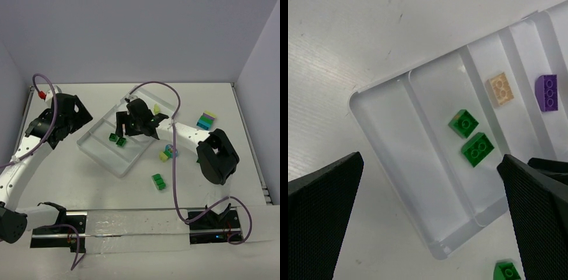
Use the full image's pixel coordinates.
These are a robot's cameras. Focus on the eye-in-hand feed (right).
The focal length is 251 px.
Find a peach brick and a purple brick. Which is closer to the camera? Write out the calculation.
Peach brick: at (500, 90), depth ≈ 39.7 cm
Purple brick: at (547, 92), depth ≈ 44.2 cm
Depths: 39.7 < 44.2
Answer: peach brick
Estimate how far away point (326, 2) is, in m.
0.324
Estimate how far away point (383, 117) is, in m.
0.358
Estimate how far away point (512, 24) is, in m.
0.417
